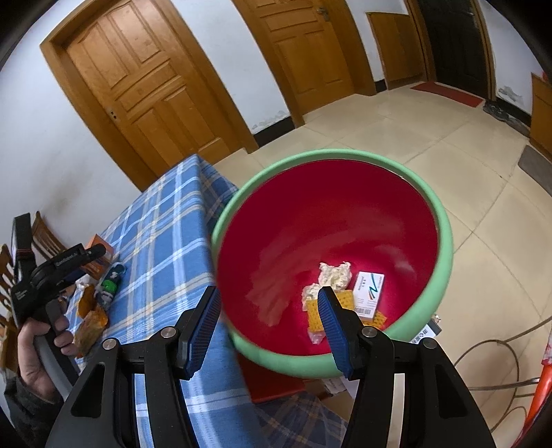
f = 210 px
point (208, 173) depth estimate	401 millimeters
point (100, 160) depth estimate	1142 millimeters
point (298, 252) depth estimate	364 millimeters
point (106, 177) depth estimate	1242 millimeters
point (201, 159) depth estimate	403 millimeters
